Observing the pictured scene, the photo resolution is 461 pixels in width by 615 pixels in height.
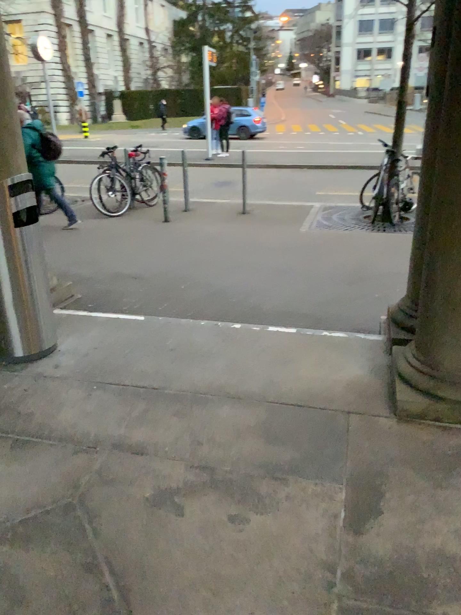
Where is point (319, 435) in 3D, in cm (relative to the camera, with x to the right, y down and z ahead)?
(40, 60, 227)

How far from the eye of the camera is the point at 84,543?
172cm

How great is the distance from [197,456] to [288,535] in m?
0.55

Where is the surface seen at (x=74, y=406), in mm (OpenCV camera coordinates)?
(-770, 523, 2531)

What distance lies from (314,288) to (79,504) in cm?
315

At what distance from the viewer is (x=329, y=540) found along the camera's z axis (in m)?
1.71

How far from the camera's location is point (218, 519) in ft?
5.94

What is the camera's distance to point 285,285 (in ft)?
15.4

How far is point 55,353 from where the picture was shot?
10.2 feet

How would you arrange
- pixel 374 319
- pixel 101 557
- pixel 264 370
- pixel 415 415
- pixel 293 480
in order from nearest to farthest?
pixel 101 557 < pixel 293 480 < pixel 415 415 < pixel 264 370 < pixel 374 319

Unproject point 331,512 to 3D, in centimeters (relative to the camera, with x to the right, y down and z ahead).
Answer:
(37, 76, 183)

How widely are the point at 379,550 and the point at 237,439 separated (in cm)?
77

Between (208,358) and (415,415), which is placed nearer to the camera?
(415,415)

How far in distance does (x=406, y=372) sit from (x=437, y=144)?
114 cm

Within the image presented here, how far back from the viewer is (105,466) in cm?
209

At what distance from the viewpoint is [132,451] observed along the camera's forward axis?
2180mm

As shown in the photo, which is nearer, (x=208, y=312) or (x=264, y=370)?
(x=264, y=370)

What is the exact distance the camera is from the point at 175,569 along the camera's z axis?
5.32ft

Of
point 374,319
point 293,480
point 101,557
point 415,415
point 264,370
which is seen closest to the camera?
point 101,557

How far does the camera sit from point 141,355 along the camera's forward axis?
306 cm

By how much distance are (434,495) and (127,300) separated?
9.94 ft

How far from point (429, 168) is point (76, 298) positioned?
2.97 metres
